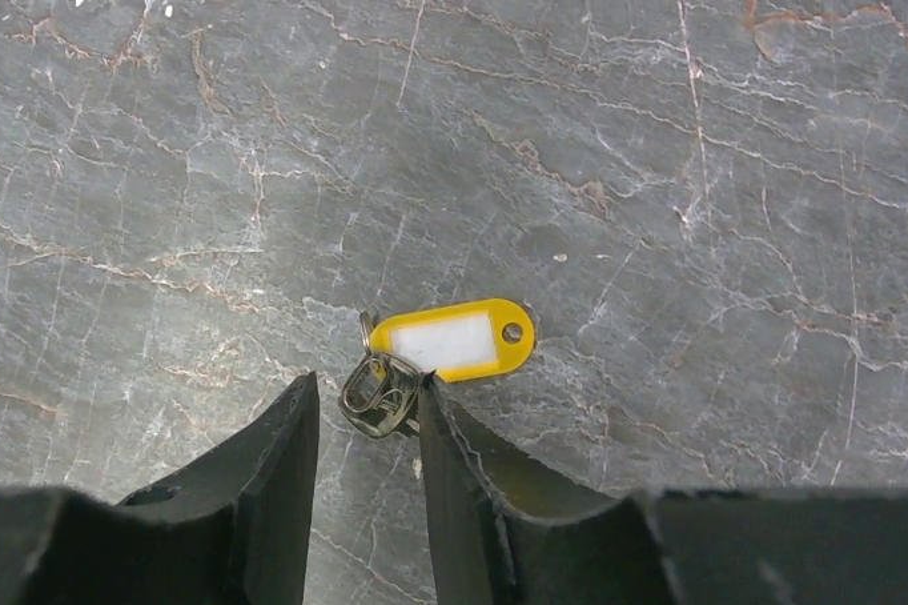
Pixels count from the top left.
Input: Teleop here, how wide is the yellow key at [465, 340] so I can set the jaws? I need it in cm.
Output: 2.1 centimetres
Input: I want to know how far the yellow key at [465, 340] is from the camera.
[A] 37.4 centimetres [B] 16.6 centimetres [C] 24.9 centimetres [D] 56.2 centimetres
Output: B
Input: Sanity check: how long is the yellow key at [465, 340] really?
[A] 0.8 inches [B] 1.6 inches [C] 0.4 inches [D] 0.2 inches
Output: B
